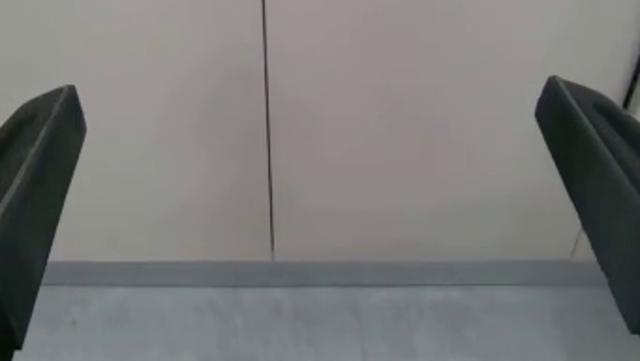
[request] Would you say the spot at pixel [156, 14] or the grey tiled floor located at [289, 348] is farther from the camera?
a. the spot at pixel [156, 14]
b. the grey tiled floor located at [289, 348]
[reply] b
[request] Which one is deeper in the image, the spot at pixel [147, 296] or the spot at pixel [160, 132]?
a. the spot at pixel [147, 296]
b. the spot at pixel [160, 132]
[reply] a
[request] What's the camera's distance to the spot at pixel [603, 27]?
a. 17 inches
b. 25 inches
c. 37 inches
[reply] b
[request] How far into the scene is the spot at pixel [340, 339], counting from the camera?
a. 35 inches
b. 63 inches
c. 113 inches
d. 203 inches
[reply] a
